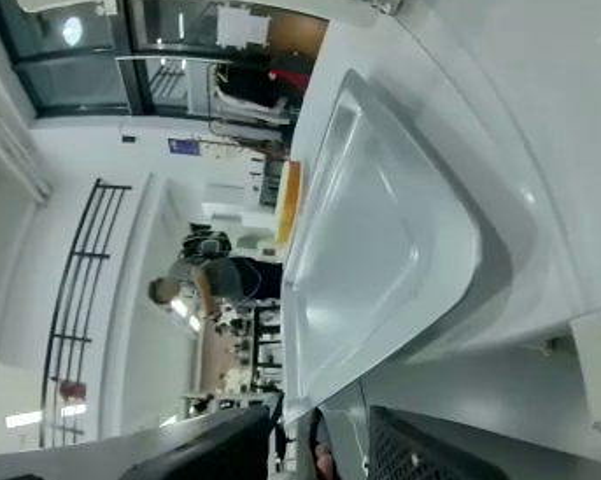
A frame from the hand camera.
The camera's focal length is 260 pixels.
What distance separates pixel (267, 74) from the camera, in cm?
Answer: 266.9 cm
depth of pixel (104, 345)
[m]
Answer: 2.775 m
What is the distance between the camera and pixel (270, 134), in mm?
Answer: 3622 mm
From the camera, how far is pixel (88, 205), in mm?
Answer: 3840 mm
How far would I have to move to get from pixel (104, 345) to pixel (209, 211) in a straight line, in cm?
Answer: 259.3 cm
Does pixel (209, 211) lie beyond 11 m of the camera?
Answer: no
